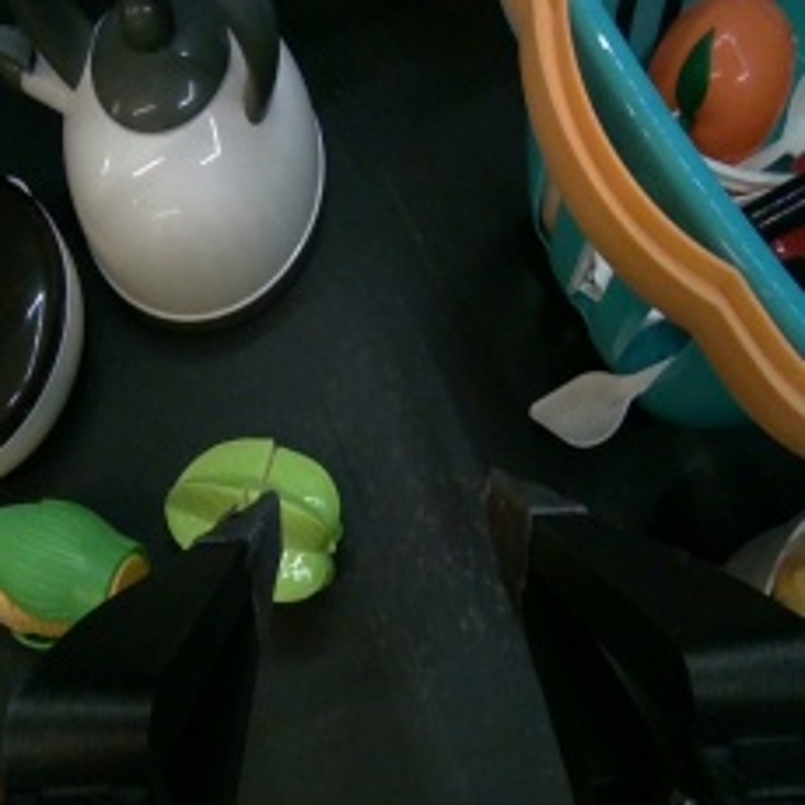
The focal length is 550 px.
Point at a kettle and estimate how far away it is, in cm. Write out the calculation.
Position in the image: (197, 169)
Edge pixels: (68, 183), (295, 66)
Apparent size = sqrt((295 - 68)^2 + (183 - 66)^2) = 255 px
Physical size: about 10.8 cm
Depth = focal length * physical size / apparent size = 550 * 10.8 / 255 = 23.3 cm
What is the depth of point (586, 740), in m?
0.104
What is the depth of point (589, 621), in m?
0.096
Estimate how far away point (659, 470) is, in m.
0.250
